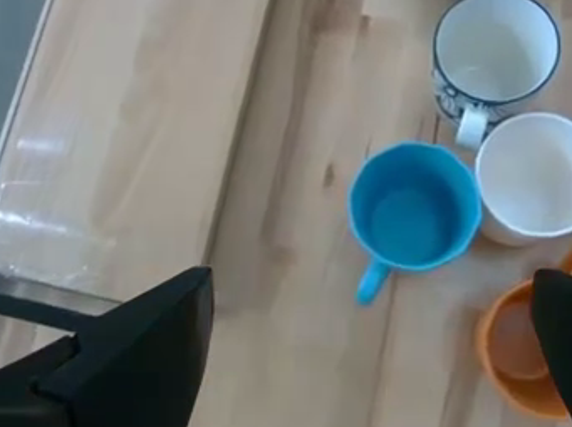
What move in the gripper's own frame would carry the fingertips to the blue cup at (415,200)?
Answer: Right 6.3 centimetres, down 10.1 centimetres, forward 32.4 centimetres
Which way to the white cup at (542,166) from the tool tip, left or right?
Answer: Right
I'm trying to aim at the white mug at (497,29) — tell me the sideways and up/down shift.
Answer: Right 11.3 centimetres, up 3.5 centimetres
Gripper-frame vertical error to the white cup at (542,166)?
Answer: Down 5.4 centimetres
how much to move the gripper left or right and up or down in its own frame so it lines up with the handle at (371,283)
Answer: Right 2.1 centimetres, down 12.6 centimetres
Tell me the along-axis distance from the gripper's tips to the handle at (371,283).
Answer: Approx. 22.9 centimetres
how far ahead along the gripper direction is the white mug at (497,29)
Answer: Approx. 31.1 centimetres
